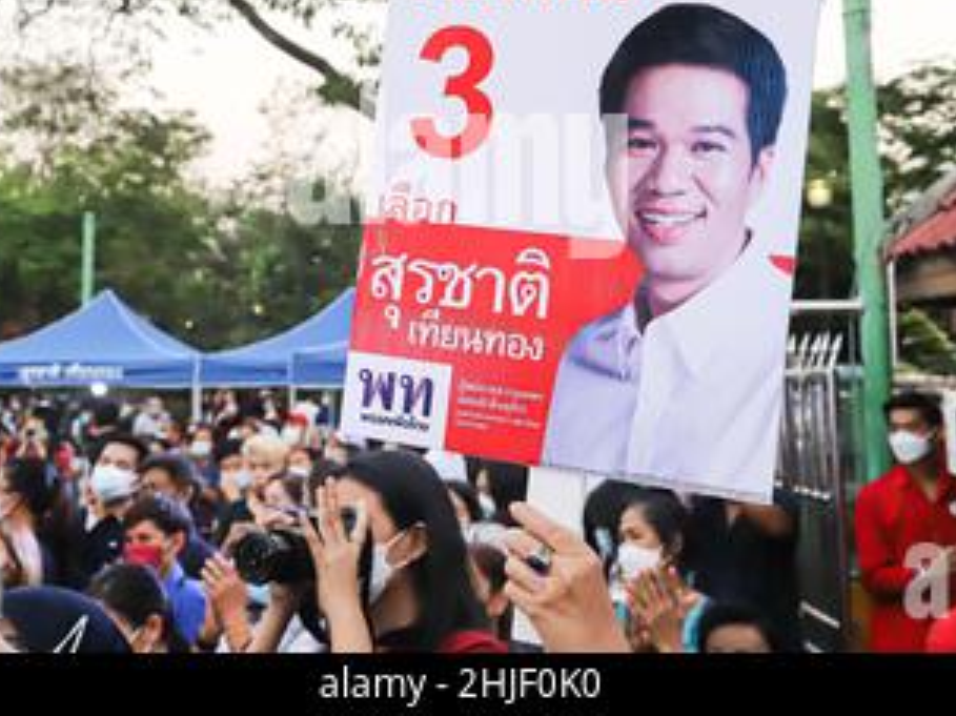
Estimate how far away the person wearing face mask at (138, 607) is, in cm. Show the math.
Opposite edges: (112, 563), (182, 651)
Actual size ≈ 29.0 cm
Size in the image = √((182 - 112)² + (651 - 563)²) = 112 px
Focal length ≈ 1350 px
Depth = focal length × actual size / size in the image = 1350 × 29.0 / 112 = 349.6 cm
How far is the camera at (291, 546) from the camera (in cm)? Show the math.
Opposite edges: (230, 556), (353, 529)
Actual size ≈ 22.1 cm
Size in the image = √((353 - 230)² + (556 - 529)²) = 126 px
Depth = focal length × actual size / size in the image = 1350 × 22.1 / 126 = 236.8 cm
